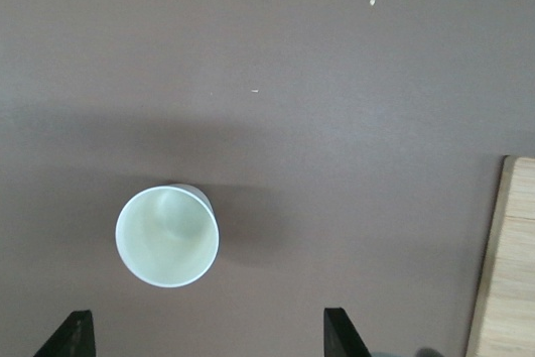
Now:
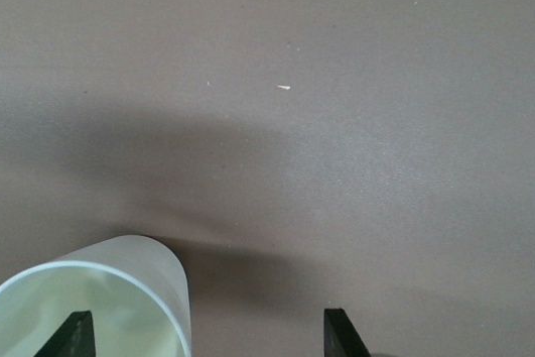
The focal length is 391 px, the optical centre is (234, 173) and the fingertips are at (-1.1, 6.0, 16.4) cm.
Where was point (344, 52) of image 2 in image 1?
[287, 67]
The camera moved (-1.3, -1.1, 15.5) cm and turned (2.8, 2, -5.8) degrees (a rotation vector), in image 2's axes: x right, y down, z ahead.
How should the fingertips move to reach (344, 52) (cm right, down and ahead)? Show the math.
Same point in image 1: (287, 67)
Lens distortion: small
With the camera's turn undone = (287, 67) rotated by (-2.8, -2, 5.8) degrees = (282, 93)
Parallax in x = 282 − 344 = -62 px
Pixels from centre = 282 − 234 = 48 px
Depth = (focal length × move right − pixels from centre × move ahead) ÷ parallax = (391 × (-1.3) − 48 × 15.5) ÷ (-62) = (-508.3 − 744) ÷ (-62) = -1252.3 ÷ (-62) = 20.2 cm
Right of the camera = (x − centre x) × depth ÷ focal length = (344 − 234) × 20.2 ÷ 391 = 5.7 cm
Down from the camera = (y − centre y) × depth ÷ focal length = (52 − 173) × 20.2 ÷ 391 = -6.3 cm
Offset = (right, down, depth) − fingertips = (5.7, -6.3, 20.2) − (-1.1, 6.0, 16.4) = (6.8, -12.3, 3.8) cm
Is that point where the fingertips would close? no
